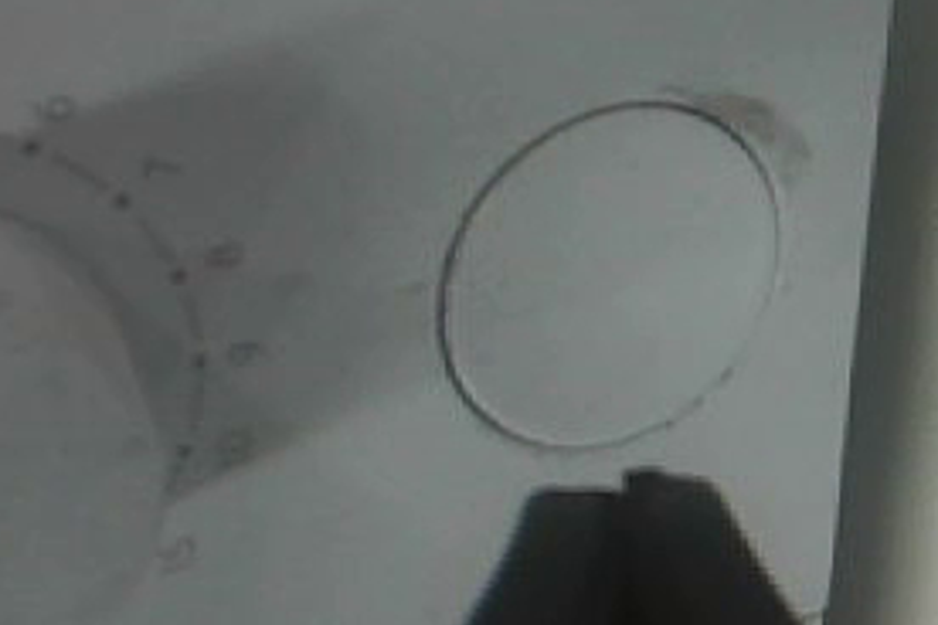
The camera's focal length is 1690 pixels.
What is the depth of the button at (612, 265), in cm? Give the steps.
True span ≈ 3.7 cm
Edge pixels: (527, 445), (691, 102)
Span in pixels = sqrt((691 - 527)^2 + (445 - 102)^2) = 380 px
Depth = focal length * true span / span in pixels = 1690 * 3.7 / 380 = 16.5 cm
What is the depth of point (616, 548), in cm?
10.4
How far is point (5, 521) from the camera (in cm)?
12.5
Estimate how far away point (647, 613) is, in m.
0.10
